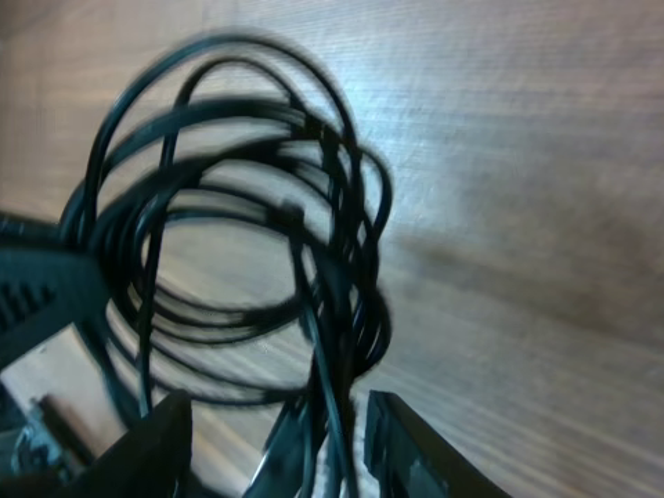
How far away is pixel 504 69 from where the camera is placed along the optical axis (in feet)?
0.663

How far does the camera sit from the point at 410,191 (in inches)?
8.94

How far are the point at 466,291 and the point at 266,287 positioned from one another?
12.8cm

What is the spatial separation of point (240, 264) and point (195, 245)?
54 mm

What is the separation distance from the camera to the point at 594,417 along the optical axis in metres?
0.179

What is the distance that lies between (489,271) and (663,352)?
0.064 meters

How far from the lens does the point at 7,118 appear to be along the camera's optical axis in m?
0.632

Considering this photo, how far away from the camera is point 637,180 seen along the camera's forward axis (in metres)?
0.173

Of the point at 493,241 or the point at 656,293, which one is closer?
the point at 656,293

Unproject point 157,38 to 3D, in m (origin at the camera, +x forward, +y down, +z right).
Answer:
(0.375, -0.184, -0.152)

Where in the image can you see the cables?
[249,237]

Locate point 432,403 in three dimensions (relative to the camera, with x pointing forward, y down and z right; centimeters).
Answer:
(21.7, 7.3, 4.7)

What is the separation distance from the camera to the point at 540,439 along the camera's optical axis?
0.623 ft

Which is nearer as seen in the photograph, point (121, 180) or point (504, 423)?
point (504, 423)

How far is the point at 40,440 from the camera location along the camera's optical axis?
1.502 feet

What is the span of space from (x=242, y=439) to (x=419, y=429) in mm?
253

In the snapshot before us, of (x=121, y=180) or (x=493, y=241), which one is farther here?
(x=121, y=180)

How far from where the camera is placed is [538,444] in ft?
0.624
